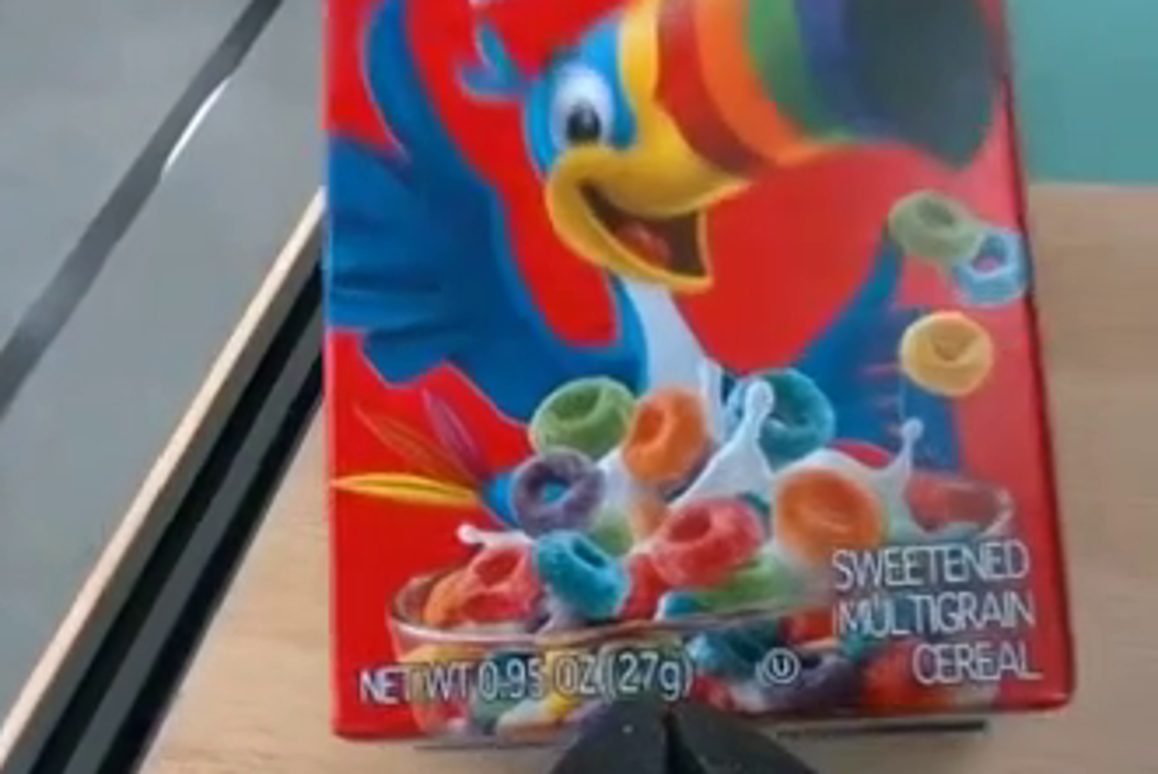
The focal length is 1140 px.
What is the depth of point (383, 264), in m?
0.130
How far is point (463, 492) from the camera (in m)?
0.124
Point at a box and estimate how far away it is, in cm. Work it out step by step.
Pixel: (687, 446)
Edge pixels: (331, 324), (1030, 306)
Span in pixels = √((1030 − 331)² + (324 − 306)²) = 699 px
Actual span ≈ 7.6 cm
Distance from the camera = focal length × actual span ÷ span in pixels = 1140 × 7.6 ÷ 699 = 12.4 cm
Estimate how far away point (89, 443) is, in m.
1.511
